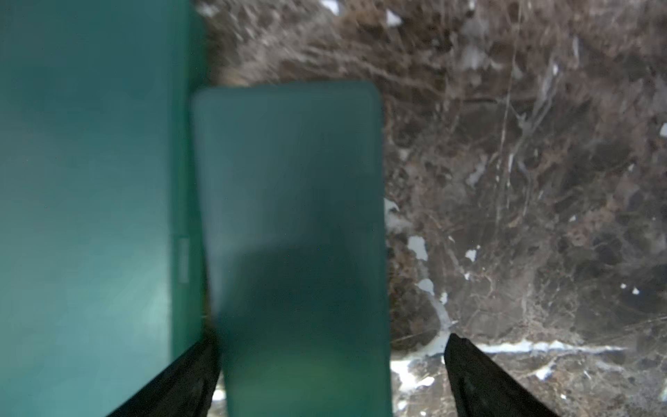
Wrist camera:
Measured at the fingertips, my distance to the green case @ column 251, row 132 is 82 millimeters.
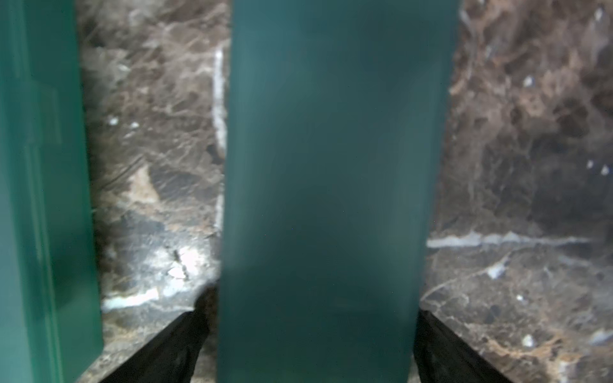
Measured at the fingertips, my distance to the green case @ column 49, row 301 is 94 millimeters.
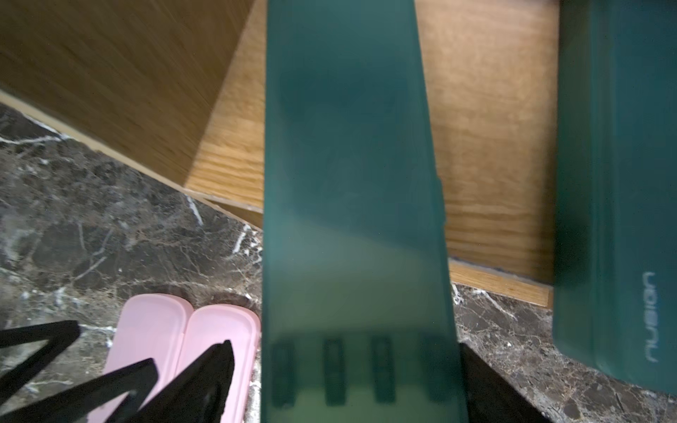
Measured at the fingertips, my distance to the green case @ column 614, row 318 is 101 millimeters.
